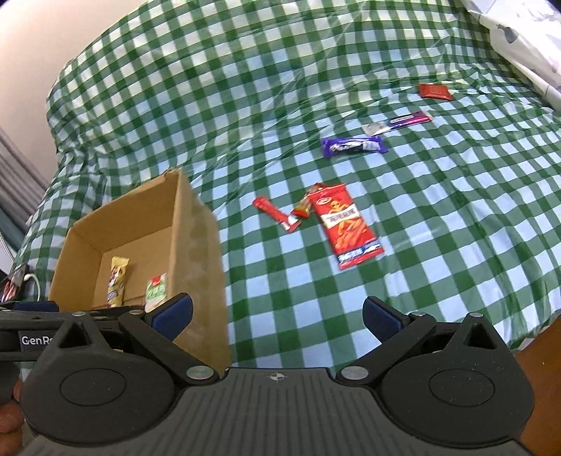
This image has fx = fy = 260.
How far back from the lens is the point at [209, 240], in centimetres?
38.2
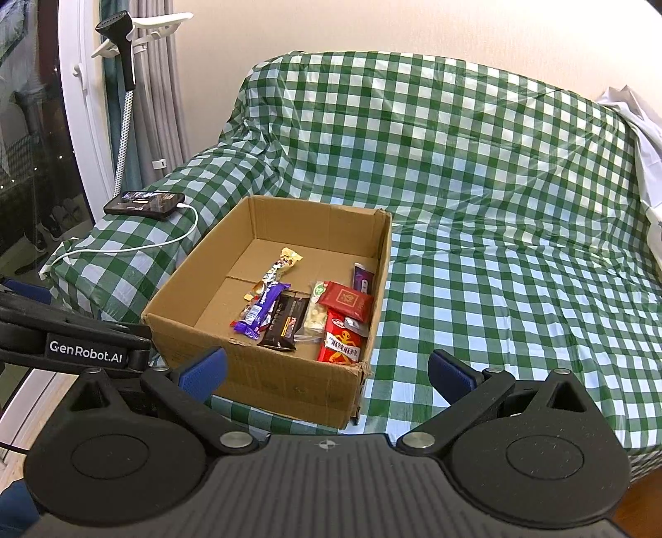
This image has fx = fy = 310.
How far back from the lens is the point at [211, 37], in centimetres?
78.3
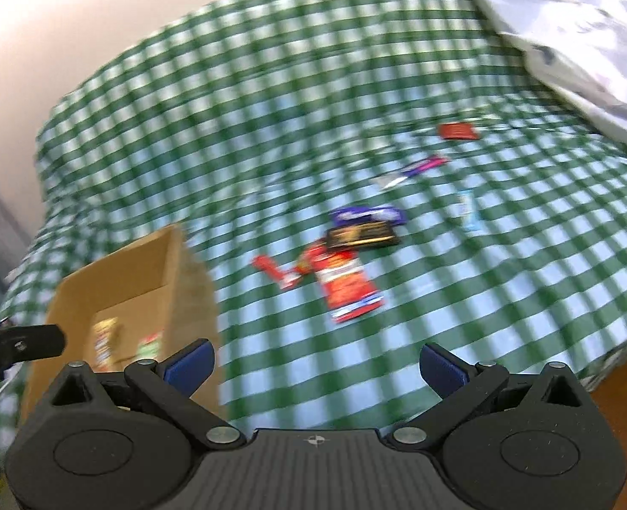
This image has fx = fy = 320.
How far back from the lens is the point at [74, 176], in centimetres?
60.7
